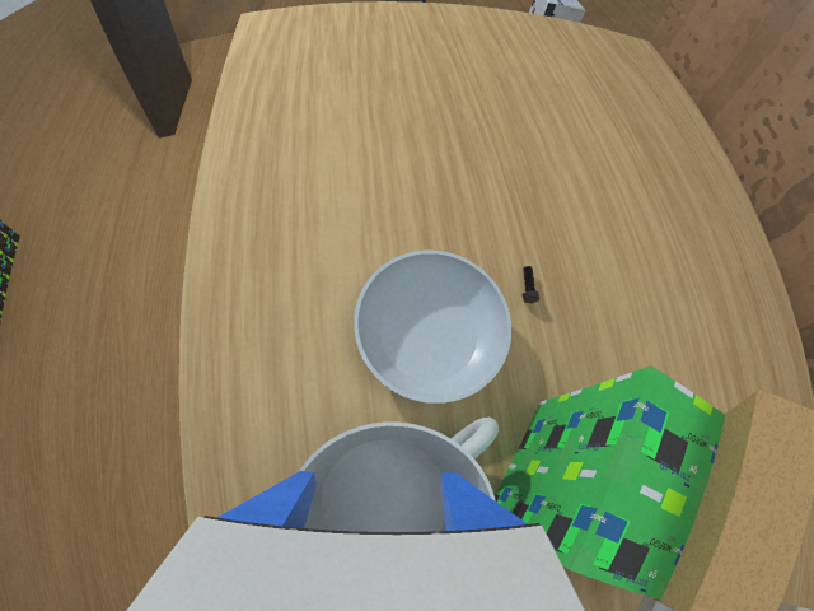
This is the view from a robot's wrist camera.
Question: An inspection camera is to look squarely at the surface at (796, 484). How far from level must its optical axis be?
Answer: 66°

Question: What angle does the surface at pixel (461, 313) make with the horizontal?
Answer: 0°

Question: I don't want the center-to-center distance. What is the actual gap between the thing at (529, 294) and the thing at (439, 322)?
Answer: 3 cm

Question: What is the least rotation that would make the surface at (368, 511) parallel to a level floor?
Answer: 0°

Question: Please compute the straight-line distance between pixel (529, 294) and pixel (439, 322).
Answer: 7 cm

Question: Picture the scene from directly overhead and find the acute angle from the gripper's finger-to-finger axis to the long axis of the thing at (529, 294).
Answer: 89°

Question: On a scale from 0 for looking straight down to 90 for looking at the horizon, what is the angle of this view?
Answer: 21°

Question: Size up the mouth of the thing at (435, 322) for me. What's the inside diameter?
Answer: 10 cm

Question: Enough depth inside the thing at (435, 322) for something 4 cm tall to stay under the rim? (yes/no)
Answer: No

